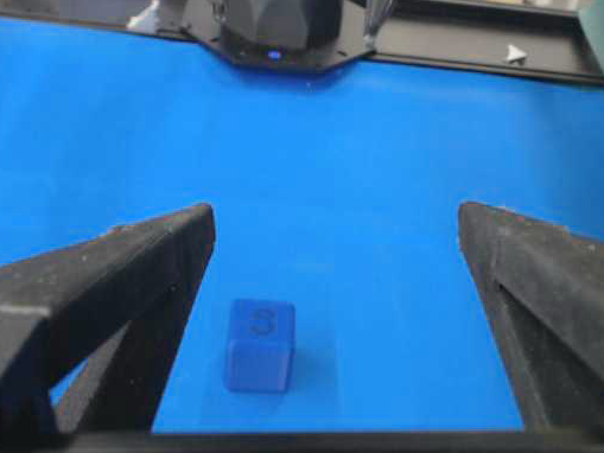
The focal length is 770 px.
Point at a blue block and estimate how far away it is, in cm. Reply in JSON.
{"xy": [262, 325], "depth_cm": 43.9}
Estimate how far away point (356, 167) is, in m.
0.636
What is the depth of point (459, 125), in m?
0.707
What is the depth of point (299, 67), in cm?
72.0
